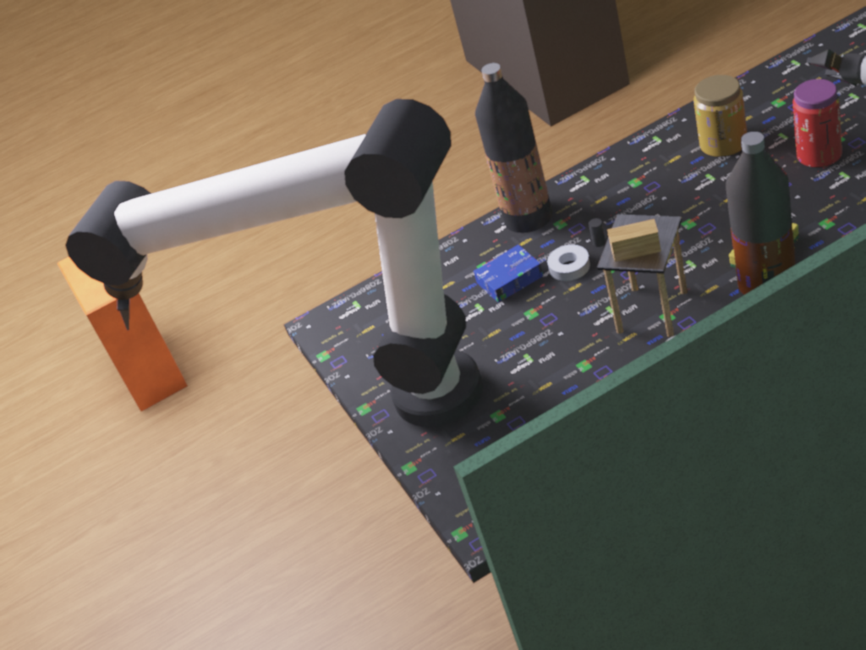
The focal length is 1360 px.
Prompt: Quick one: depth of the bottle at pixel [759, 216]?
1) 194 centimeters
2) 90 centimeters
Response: 1

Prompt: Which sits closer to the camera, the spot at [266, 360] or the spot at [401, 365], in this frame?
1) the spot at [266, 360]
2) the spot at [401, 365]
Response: 2

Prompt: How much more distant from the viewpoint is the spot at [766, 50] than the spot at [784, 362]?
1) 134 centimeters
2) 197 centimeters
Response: 2

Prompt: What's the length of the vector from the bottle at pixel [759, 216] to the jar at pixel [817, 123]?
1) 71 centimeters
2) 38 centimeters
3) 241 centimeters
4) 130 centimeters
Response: 2

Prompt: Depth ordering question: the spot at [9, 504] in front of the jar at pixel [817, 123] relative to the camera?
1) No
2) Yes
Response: 1

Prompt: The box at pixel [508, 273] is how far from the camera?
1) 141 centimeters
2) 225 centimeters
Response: 2

